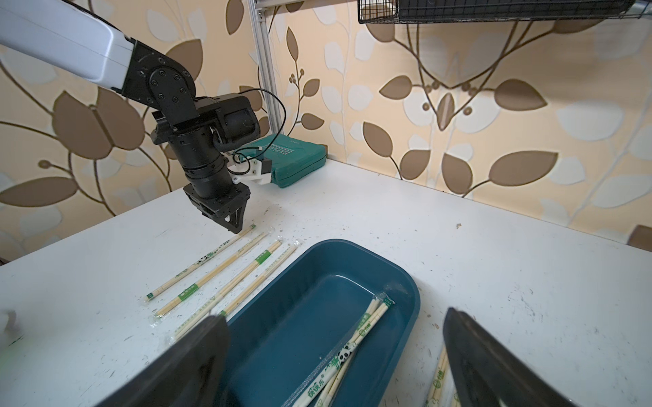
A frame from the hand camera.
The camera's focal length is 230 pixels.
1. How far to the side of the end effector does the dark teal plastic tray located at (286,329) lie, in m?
Left by 0.062 m.
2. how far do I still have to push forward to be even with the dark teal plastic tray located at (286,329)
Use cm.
13.9 cm.
